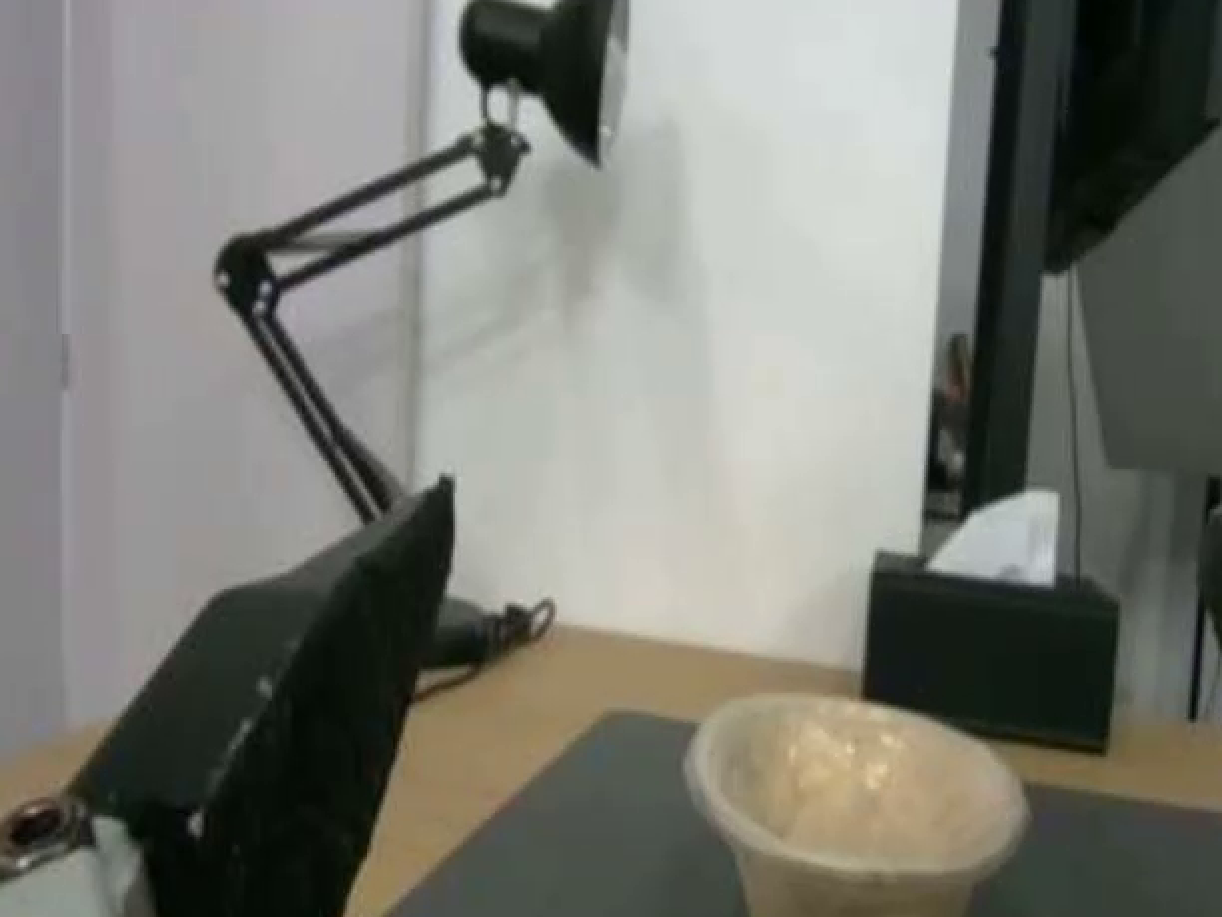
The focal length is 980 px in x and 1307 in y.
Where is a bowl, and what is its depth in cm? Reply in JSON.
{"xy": [861, 814], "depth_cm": 50.2}
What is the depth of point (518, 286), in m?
1.01
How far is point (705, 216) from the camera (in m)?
0.96
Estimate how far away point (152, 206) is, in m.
1.03
